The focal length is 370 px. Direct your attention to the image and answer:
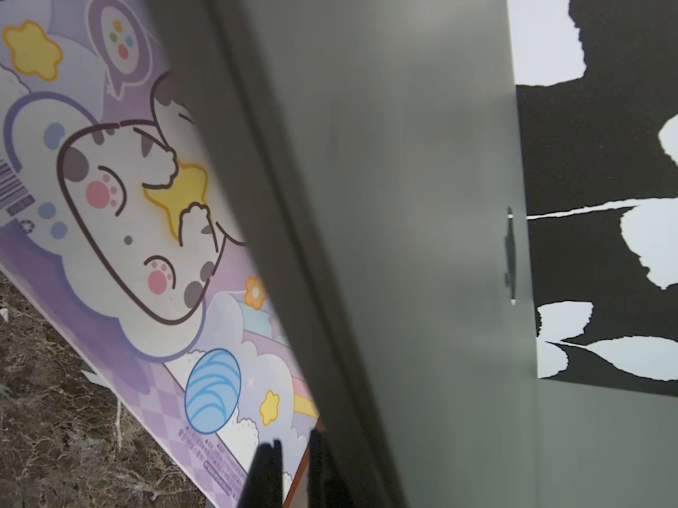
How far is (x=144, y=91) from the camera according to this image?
15.8 cm

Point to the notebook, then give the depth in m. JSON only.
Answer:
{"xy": [86, 181], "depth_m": 0.135}

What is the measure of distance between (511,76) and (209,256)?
0.275m

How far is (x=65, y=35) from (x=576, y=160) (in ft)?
1.246

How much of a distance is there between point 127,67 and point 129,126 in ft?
0.080

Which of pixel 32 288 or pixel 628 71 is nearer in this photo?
pixel 32 288

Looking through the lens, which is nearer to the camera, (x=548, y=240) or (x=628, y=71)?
(x=628, y=71)

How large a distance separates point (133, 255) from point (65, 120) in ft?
0.183

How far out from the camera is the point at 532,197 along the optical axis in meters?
0.390

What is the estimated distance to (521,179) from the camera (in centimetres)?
37.4

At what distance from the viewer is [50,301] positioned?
0.399 ft

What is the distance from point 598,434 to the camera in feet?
0.771

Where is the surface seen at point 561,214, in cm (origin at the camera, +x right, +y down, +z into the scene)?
(21.1, -3.6, 39.5)

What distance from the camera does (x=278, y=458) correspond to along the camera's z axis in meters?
0.085

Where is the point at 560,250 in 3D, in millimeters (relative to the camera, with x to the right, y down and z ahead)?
(225, -4, 423)

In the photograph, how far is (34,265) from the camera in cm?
11.8

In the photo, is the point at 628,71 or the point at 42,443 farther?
the point at 628,71

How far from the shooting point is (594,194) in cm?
37.0
